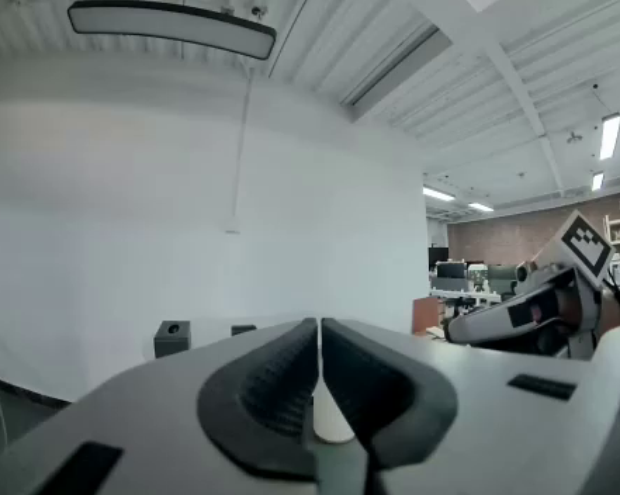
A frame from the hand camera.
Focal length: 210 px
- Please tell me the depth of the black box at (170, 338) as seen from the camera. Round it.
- About 0.7 m
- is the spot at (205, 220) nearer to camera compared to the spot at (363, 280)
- Yes
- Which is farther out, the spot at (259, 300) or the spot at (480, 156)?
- The spot at (480, 156)
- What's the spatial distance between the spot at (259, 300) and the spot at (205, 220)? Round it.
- About 0.6 m
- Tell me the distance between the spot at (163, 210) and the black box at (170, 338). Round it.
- About 0.8 m
